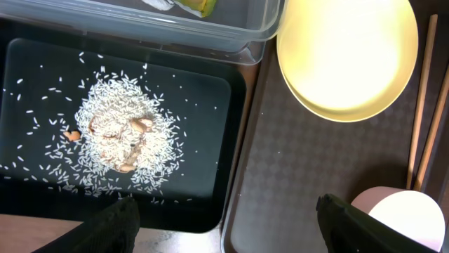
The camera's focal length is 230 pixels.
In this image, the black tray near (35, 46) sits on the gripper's left.
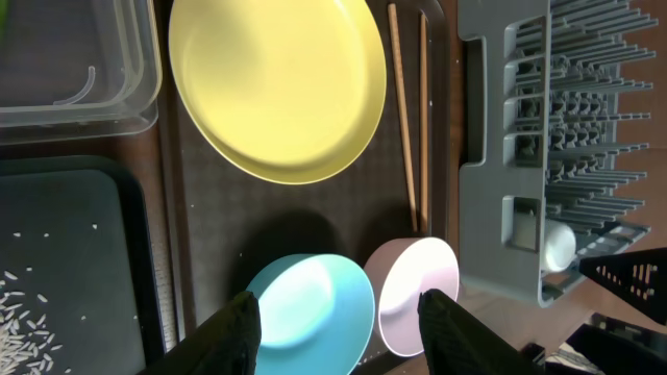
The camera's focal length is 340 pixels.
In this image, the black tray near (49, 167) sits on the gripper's left.
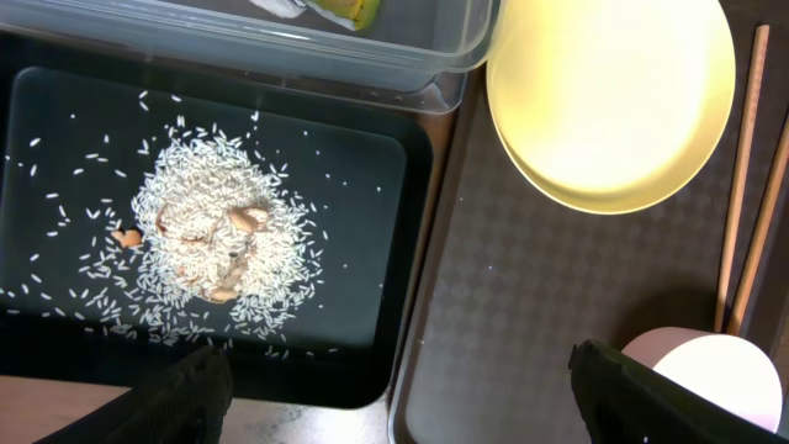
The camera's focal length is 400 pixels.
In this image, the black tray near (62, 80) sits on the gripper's left.
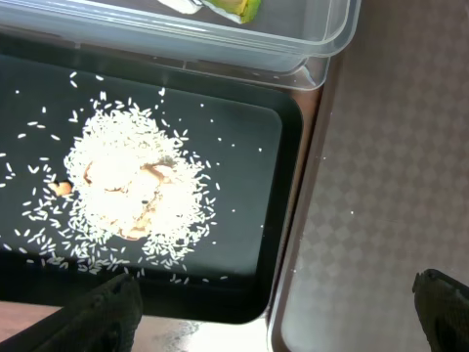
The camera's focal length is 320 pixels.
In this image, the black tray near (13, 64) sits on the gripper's left.
